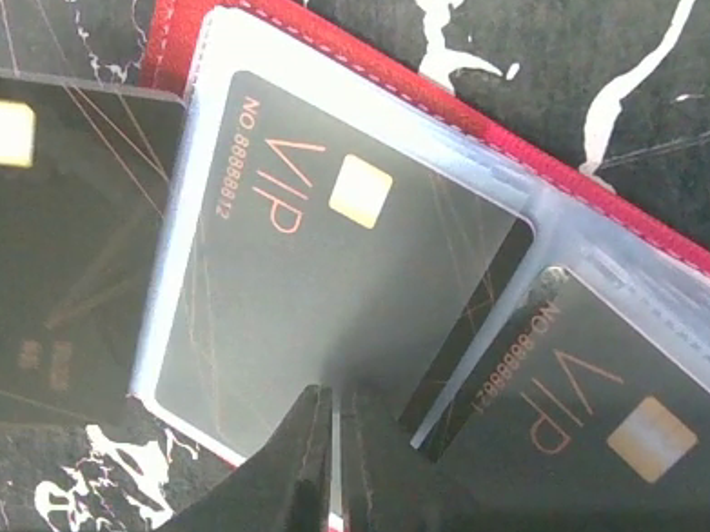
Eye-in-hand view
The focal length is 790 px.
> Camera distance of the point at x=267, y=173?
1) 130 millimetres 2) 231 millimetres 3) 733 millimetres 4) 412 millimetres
1
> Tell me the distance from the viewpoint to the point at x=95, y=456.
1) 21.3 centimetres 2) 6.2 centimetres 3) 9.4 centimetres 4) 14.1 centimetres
1
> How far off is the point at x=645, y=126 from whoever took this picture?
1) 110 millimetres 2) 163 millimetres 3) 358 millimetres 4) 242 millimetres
1
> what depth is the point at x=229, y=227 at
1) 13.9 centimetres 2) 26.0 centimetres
1
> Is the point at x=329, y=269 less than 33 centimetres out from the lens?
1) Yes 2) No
1
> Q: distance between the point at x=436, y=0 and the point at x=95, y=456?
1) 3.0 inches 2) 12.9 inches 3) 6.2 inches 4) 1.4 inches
3
